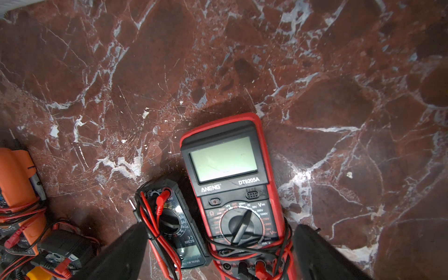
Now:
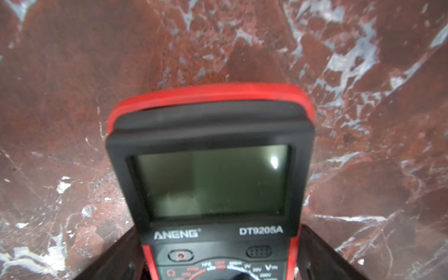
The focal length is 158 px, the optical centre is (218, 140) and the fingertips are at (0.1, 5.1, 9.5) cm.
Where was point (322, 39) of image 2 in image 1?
[274, 6]
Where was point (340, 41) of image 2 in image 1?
[285, 5]
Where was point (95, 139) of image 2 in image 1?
[162, 83]
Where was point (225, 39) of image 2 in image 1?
[223, 18]
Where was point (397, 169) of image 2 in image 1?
[353, 83]
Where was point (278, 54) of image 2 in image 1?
[251, 20]
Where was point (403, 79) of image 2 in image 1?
[334, 18]
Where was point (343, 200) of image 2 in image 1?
[316, 113]
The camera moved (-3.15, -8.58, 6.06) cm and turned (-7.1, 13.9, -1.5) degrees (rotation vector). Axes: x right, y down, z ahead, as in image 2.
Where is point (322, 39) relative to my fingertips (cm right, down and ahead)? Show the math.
Same point in image 1: (274, 6)
Lens distortion: small
Corrected for the turn = (274, 6) rotated by (7.1, -13.9, 1.5) degrees = (241, -21)
Shift in x = 241 - 322 = -81 px
Pixels from centre = 241 - 218 = 23 px
Depth = (focal length * move right - pixels from centre * move ahead) / shift = (158 * (-3.15) - 23 * 6.06) / (-81) = (-497.7 - 139.38) / (-81) = -637.08 / (-81) = 7.9 cm
Right of the camera: about 5.2 cm
Down from the camera: about -4.7 cm
From the fingertips = (right, down, depth) - fingertips = (5.2, -4.7, 7.9) - (0.1, 5.1, 9.5) = (5.1, -9.8, -1.6) cm
Between the fingers? no
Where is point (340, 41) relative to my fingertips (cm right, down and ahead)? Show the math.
Same point in image 1: (285, 5)
Lens distortion: small
Corrected for the turn = (285, 5) rotated by (7.1, -13.9, 1.5) degrees = (252, -19)
Shift in x = 252 - 340 = -88 px
Pixels from centre = 252 - 218 = 34 px
Depth = (focal length * move right - pixels from centre * move ahead) / shift = (158 * (-3.15) - 34 * 6.06) / (-88) = (-497.7 - 206.04) / (-88) = -703.74 / (-88) = 8.0 cm
Right of the camera: about 6.2 cm
Down from the camera: about -4.7 cm
From the fingertips = (right, down, depth) - fingertips = (6.2, -4.7, 8.0) - (0.1, 5.1, 9.5) = (6.1, -9.8, -1.5) cm
Between the fingers? no
